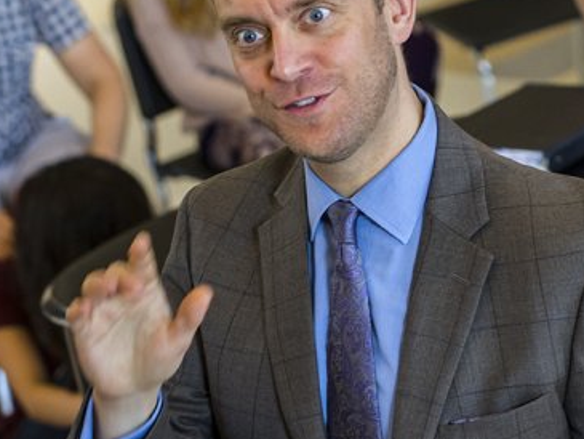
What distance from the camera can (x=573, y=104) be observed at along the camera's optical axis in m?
2.71

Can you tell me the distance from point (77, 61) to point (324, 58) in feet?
8.10

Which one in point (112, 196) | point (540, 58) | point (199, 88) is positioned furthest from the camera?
point (540, 58)

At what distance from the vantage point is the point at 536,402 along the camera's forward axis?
1617mm

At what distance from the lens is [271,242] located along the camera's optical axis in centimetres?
179

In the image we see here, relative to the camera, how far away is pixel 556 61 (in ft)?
18.5

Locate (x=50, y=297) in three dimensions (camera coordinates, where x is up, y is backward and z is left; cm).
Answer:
(-11, -249, 35)

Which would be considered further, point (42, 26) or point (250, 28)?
point (42, 26)

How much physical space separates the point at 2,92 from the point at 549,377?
2538mm

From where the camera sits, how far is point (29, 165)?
12.9 ft

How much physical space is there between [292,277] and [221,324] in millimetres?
96

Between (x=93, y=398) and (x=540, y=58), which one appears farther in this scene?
(x=540, y=58)

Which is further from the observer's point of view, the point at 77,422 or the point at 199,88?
the point at 199,88

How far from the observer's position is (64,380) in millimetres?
3294

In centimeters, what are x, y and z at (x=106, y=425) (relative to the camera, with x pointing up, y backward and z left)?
(-20, -168, 18)

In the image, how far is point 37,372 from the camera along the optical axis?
3358mm

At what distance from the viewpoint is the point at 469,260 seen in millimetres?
1669

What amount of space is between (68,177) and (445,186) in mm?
1669

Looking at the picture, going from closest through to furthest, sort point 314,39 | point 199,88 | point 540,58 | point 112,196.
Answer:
point 314,39 < point 112,196 < point 199,88 < point 540,58

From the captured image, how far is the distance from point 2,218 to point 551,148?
5.08 feet

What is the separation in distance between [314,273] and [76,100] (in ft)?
14.8

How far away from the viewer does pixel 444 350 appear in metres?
1.65

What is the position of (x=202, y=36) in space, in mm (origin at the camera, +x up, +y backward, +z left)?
(435, -4020, 213)
